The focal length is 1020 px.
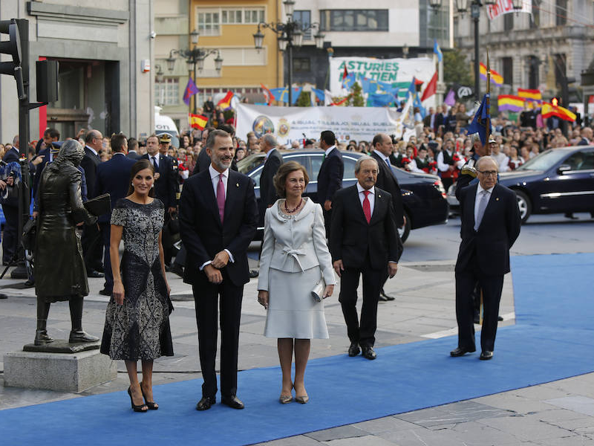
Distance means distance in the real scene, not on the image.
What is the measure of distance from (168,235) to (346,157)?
4.49 metres

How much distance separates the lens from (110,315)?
23.6ft

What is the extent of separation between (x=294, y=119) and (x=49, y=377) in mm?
18426

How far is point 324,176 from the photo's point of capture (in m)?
13.3

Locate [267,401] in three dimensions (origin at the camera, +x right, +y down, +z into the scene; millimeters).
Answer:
(-213, 1298, 7439)

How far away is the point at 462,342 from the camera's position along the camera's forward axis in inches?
355

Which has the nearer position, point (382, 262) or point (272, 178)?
point (382, 262)

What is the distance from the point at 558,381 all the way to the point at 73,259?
3935 millimetres

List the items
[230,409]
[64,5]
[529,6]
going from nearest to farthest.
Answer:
[230,409]
[64,5]
[529,6]

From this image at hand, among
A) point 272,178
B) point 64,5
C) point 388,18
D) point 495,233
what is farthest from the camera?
point 388,18

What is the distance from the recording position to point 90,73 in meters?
24.7

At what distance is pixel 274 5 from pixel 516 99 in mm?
33114

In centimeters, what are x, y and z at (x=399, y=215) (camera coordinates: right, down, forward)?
(117, -9, 1168)

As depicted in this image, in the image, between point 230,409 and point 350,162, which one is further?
point 350,162

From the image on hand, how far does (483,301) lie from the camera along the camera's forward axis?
29.6ft

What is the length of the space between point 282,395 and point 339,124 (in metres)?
19.4

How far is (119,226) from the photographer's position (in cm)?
712

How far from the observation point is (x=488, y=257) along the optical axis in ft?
29.6

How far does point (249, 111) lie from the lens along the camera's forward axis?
25601 millimetres

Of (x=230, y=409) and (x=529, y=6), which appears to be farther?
(x=529, y=6)

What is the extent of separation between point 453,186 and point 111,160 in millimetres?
9711

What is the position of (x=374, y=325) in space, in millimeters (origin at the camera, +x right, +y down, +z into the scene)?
(686, 903, 9051)

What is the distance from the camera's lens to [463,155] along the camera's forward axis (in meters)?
24.6
